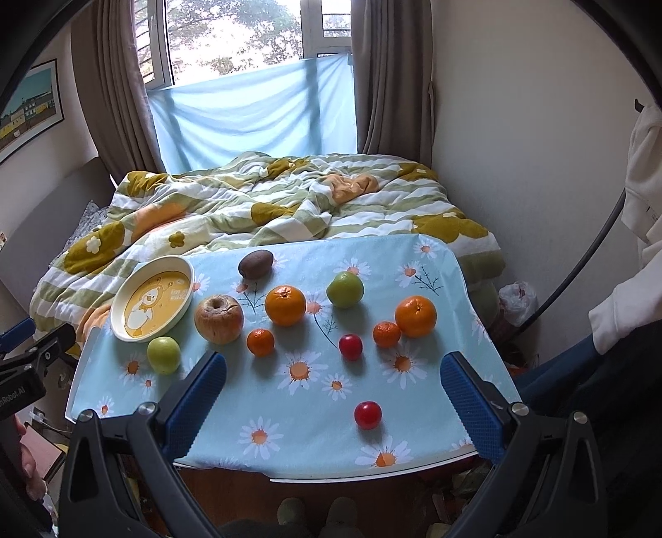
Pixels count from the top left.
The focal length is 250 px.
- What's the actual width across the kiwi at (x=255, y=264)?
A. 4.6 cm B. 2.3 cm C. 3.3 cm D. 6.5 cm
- A
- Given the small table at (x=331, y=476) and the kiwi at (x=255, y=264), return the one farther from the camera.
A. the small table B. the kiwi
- B
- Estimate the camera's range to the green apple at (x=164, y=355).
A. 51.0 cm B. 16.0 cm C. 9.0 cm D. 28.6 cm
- D
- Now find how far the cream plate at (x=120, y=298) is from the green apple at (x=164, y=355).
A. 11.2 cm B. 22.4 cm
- B
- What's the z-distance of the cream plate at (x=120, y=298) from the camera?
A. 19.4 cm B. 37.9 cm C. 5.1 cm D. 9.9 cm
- B
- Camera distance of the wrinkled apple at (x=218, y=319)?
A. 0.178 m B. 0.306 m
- B
